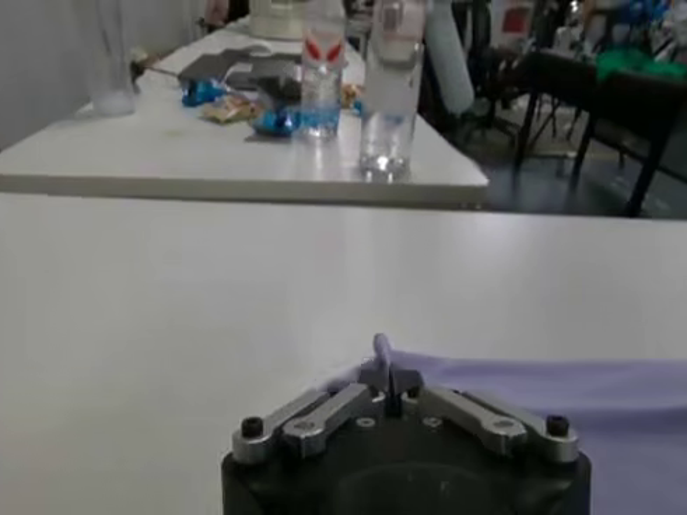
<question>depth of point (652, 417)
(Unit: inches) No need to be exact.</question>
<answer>10</answer>
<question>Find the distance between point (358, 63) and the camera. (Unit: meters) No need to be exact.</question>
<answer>1.43</answer>
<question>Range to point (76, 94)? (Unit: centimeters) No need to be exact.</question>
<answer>230</answer>
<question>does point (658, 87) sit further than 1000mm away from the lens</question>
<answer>yes</answer>
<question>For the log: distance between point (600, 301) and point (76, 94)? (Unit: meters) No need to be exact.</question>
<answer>2.59</answer>
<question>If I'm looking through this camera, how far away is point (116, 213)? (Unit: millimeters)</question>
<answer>432</answer>
